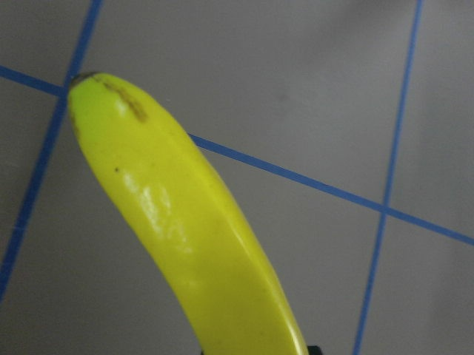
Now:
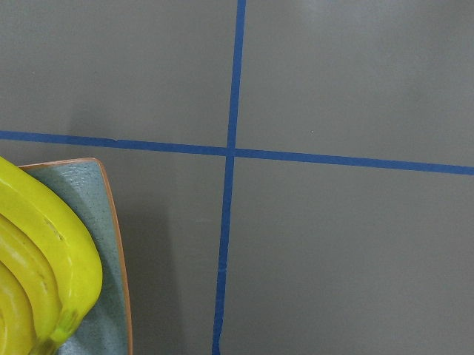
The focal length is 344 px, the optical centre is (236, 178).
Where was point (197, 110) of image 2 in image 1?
[10, 27]
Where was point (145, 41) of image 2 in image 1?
out of view
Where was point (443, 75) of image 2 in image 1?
[293, 78]
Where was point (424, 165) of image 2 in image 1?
[257, 159]
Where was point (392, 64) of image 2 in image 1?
[249, 52]
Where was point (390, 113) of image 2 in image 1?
[236, 99]
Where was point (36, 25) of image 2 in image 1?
out of view
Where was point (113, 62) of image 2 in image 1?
out of view
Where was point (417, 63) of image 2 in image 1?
[272, 58]
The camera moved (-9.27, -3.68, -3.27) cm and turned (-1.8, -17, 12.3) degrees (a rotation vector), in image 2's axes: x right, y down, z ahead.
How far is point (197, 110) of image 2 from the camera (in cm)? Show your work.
Match in image 1: (10, 27)
Lens distortion: small
Without the rotation = (10, 27) rotated by (1.8, 17, -12.3) degrees = (110, 71)
Shift in x = 110 - 197 = -87 px
Pixels from centre = 110 - 236 = -126 px
Depth = (focal length * move right - pixels from centre * move ahead) / shift = (344 * (-9.27) - (-126) * (-3.27)) / (-87) = (-3188.88 - 412.02) / (-87) = -3600.9 / (-87) = 41.4 cm
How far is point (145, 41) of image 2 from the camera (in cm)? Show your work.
Match in image 1: out of view, so can't triangulate
Estimated depth ≈ 41.2 cm
